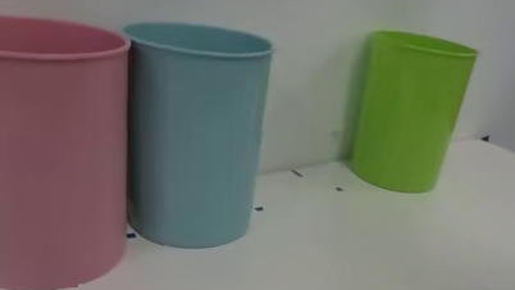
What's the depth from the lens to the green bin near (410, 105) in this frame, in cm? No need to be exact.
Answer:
75
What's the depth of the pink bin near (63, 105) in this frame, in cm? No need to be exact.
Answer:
41
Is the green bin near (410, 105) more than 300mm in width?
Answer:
no
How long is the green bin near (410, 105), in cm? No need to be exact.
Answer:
26
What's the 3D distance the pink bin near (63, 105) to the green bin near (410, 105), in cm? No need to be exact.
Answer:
50
